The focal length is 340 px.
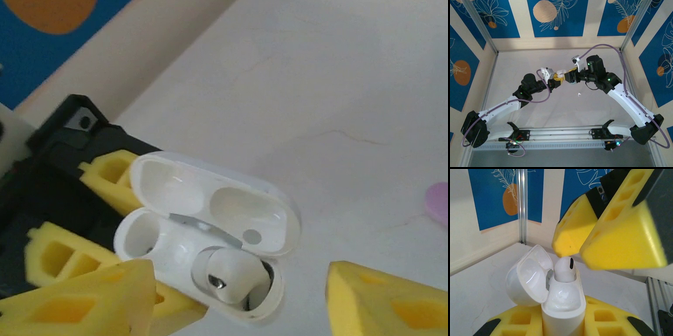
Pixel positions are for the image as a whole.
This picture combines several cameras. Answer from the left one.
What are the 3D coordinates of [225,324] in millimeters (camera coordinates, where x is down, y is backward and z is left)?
(184, -411, -1)

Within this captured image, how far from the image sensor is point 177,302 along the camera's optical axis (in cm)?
11.7

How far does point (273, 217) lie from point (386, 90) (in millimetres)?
444

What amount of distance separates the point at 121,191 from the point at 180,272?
0.137ft

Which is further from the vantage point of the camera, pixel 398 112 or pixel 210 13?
pixel 210 13

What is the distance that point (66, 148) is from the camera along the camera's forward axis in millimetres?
147

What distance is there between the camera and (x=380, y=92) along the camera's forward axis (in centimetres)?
47.2

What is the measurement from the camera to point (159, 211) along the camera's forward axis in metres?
0.120

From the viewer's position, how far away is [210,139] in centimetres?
56.8

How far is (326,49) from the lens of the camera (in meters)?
0.557

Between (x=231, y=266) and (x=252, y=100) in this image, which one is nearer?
(x=231, y=266)

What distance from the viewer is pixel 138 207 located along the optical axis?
0.127m

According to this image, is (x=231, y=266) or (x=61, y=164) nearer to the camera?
(x=231, y=266)

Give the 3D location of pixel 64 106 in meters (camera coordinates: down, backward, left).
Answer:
(-0.028, -0.157, 0.073)

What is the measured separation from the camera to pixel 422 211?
376 mm

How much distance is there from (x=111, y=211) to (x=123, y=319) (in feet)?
0.267

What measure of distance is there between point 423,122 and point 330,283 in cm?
41.2

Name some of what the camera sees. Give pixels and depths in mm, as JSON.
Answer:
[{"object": "earbud", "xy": [234, 280], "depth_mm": 97}]
